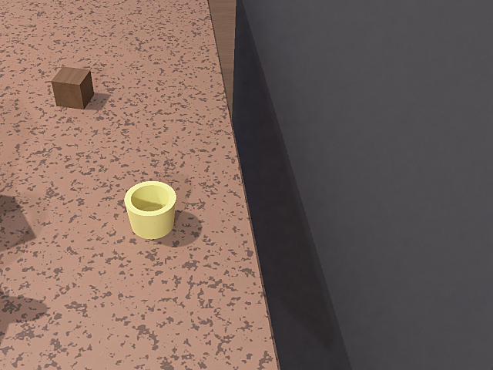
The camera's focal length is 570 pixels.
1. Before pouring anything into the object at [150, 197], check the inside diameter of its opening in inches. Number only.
1.1
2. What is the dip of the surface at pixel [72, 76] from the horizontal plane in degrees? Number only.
0
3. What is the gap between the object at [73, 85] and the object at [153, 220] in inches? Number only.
5.9
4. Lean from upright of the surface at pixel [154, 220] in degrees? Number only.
5
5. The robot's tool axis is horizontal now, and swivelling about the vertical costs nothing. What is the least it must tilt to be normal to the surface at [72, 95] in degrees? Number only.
0
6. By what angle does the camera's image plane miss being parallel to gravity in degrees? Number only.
42
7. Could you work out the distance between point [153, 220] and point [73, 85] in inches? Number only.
7.5
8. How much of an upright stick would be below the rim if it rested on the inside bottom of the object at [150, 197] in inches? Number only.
0.8
